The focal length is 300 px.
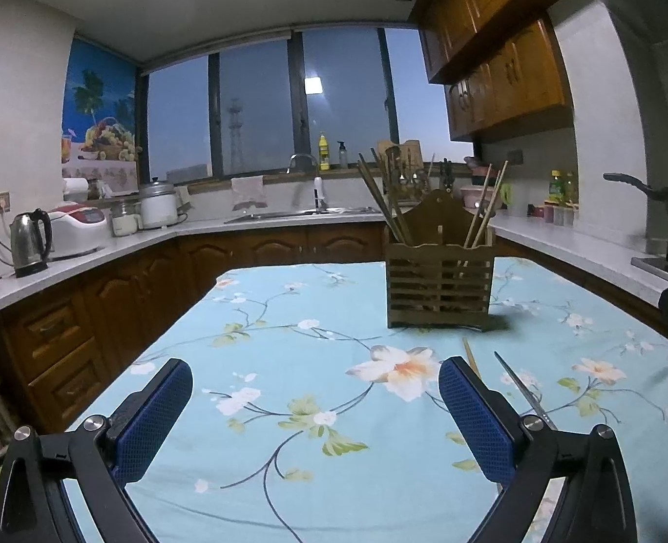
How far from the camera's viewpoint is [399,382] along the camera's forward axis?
0.933 ft

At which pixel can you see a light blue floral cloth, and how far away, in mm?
(308, 378), 300 mm

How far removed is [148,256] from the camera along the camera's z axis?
1.20 metres

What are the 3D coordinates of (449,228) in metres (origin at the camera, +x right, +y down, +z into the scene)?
(0.167, -0.062, 0.408)

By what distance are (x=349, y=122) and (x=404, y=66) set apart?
642 millimetres

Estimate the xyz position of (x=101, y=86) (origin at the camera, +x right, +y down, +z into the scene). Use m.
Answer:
(-1.602, -1.324, 1.332)

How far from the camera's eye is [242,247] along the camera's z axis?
1.45 meters

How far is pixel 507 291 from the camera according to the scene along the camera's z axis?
19.52 inches

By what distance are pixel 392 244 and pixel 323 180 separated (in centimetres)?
159.8

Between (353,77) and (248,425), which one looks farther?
(353,77)

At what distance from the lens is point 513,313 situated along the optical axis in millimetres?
407

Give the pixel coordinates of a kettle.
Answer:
(30, 243)

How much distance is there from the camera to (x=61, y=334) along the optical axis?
64.3 cm

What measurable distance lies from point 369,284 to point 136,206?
1689mm

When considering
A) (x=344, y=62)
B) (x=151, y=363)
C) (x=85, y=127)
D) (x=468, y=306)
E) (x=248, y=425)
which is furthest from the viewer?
(x=344, y=62)

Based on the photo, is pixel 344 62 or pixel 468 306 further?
pixel 344 62

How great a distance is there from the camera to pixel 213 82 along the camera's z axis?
1.86 meters

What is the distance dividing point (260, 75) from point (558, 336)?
234.8 centimetres

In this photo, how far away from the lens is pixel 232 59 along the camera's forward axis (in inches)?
71.74
